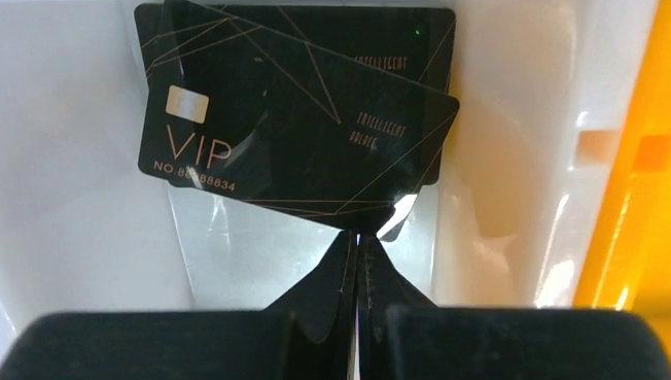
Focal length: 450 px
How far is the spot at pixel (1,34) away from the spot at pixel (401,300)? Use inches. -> 3.5 in
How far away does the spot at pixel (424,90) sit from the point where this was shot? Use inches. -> 5.0 in
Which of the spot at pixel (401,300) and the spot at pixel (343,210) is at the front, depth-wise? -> the spot at pixel (401,300)
